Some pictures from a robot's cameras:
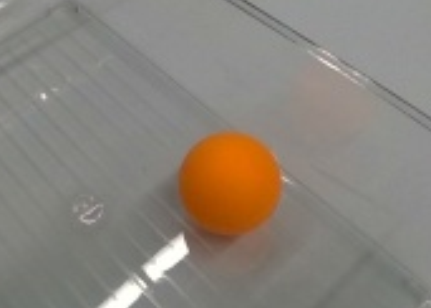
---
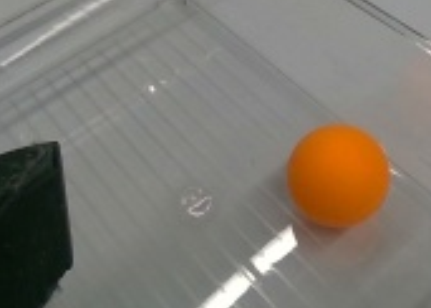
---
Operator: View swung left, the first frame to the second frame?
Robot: yes
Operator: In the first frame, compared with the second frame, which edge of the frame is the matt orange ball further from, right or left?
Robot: right
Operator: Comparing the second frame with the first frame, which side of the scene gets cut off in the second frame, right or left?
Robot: right
